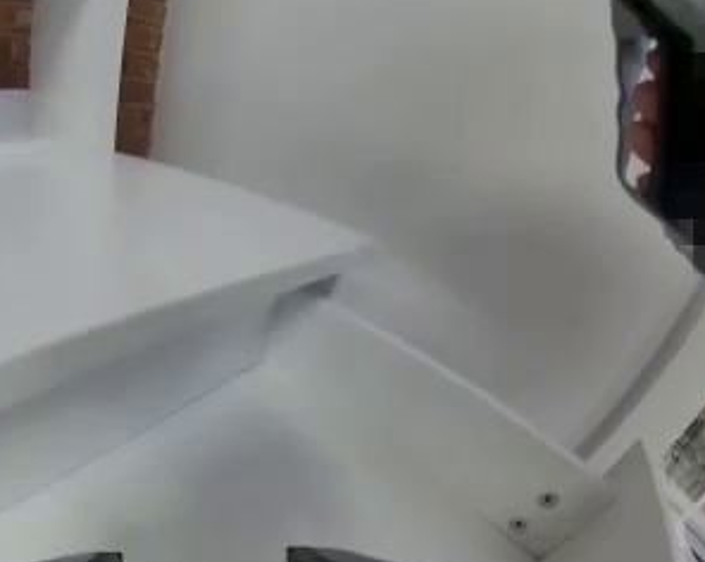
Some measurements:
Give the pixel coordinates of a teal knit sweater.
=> I don't see a teal knit sweater.
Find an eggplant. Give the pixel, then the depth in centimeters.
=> I don't see any eggplant in this image.
Quick one: how much further out is the spot at pixel 146,153 than the spot at pixel 432,263? Reply in plain English.
=> In this image, the spot at pixel 146,153 is behind the spot at pixel 432,263 by roughly 17.2 cm.
camera to the spot at pixel 446,179 distance pls
Reply in plain English.
=> In this image, the depth of the spot at pixel 446,179 is roughly 60.1 cm.
Give a pixel on the drawer, and its distance along the optical axis in centimeters.
=> 394,391, 26.3 cm
